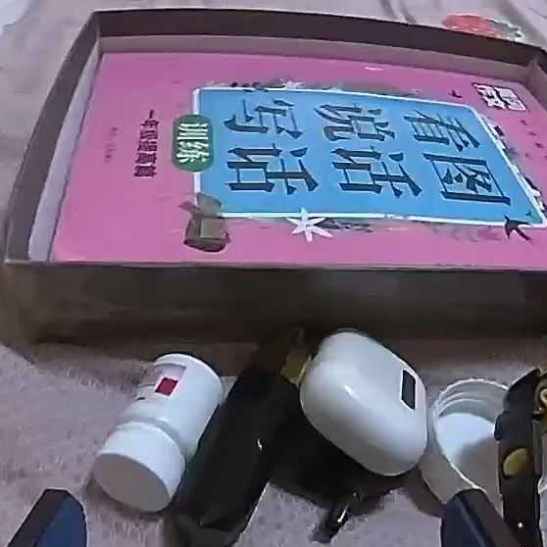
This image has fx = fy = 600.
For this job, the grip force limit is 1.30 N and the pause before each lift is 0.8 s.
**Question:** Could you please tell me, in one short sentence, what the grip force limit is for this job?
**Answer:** The grip force limit is 1.30 N.

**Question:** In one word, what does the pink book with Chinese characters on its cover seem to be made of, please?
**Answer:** Paper

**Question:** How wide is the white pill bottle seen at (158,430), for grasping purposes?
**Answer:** Roughly 2.4 centimetres.

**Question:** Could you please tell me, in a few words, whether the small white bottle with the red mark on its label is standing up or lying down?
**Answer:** Lying on its side

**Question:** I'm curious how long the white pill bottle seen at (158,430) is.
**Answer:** Estimated 5.2 centimetres.

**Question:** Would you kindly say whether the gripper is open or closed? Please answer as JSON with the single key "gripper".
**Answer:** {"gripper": "open"}

